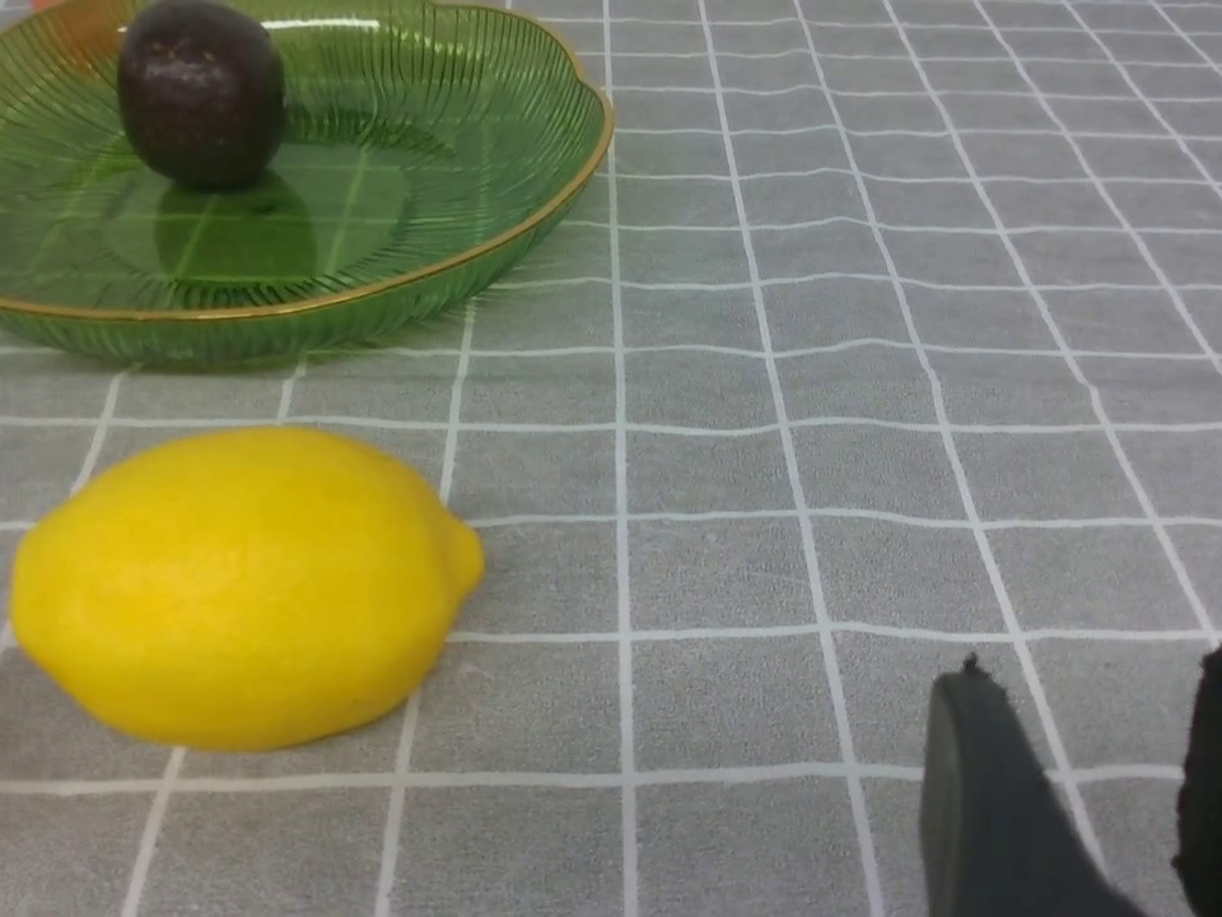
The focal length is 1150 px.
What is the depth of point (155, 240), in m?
0.394
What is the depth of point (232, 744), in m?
0.229
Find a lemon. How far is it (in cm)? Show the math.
Pixel: (247, 577)
Edges: (246, 428), (246, 750)
Size in the image = 750 - 428 = 322 px
Real size ≈ 6.4 cm
Depth = focal length · real size / size in the image = 1150 · 6.4 / 322 = 22.9 cm
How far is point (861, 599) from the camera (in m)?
0.282
